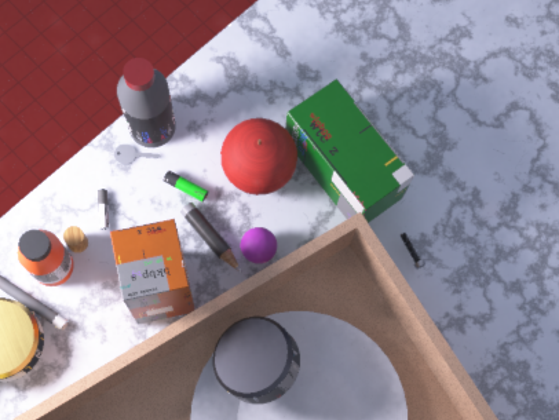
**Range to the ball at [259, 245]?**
1.001 m

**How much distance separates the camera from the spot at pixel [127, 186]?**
1.057 m

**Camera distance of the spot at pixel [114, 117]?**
1.916 m

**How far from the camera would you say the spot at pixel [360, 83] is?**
1.103 m

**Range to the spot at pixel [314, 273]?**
1.032 m

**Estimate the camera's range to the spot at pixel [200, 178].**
1.062 m

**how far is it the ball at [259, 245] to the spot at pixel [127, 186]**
0.170 m

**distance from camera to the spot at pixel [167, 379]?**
0.993 m

